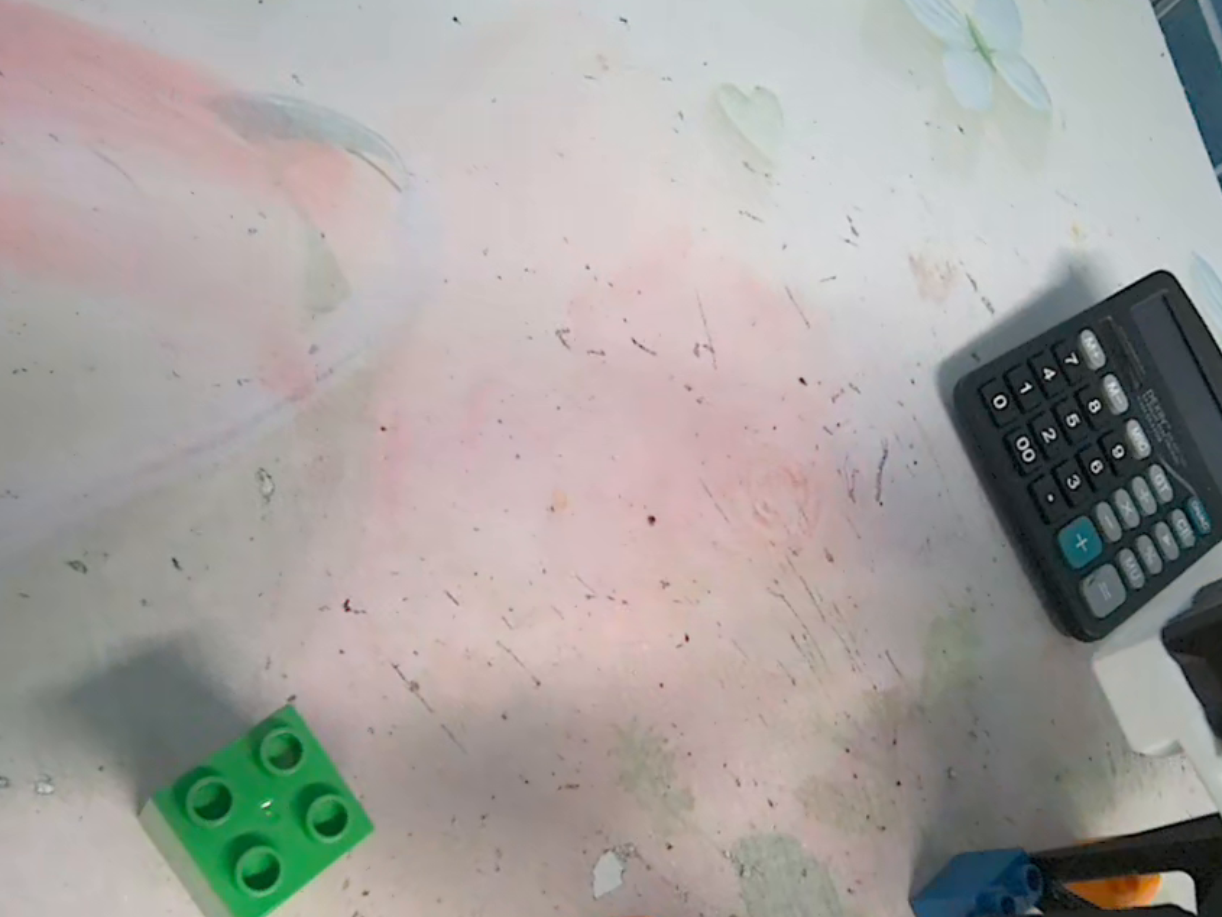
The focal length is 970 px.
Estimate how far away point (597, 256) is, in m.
0.34
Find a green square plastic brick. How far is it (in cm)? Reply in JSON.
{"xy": [255, 817], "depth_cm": 19.8}
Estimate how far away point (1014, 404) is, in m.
0.41
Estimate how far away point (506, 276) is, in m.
0.31
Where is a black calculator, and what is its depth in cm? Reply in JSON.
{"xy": [1104, 425], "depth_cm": 43.3}
